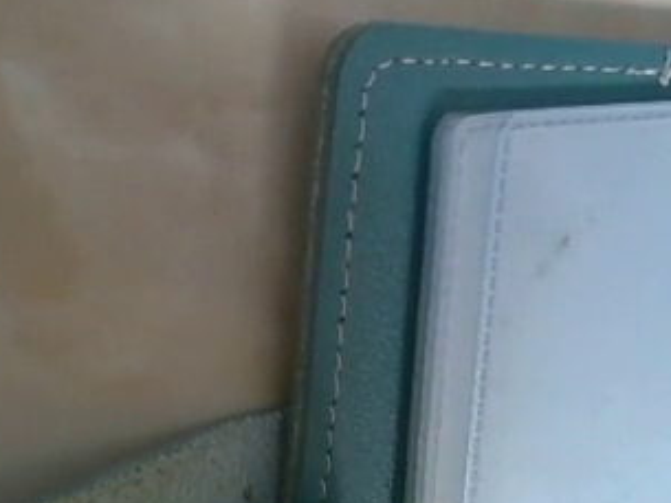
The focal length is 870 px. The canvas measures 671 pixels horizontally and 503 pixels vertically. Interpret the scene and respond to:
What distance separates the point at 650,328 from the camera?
10.7cm

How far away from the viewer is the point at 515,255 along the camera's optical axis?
0.094m

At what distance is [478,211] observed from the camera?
9.0cm

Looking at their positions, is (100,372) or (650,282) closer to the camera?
(100,372)

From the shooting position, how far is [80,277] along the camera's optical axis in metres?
0.078

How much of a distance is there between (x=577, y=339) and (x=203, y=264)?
0.149 ft

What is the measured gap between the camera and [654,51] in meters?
0.101

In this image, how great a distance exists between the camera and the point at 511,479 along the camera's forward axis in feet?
0.336

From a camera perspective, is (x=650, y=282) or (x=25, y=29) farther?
(x=650, y=282)

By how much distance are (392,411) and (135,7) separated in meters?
0.049

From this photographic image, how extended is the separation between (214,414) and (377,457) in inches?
0.73

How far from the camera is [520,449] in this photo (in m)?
0.102

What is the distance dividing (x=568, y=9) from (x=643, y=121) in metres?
0.016

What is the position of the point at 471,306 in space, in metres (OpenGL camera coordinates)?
(0.014, -0.006, -0.093)

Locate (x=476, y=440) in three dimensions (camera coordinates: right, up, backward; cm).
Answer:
(1.6, -2.1, -9.8)

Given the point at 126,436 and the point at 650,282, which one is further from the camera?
the point at 650,282

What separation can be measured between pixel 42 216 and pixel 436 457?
0.050m

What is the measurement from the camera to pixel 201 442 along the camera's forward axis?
3.41 inches

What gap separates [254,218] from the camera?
0.282 feet

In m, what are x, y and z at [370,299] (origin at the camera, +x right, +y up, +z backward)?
(0.004, -0.005, -0.089)
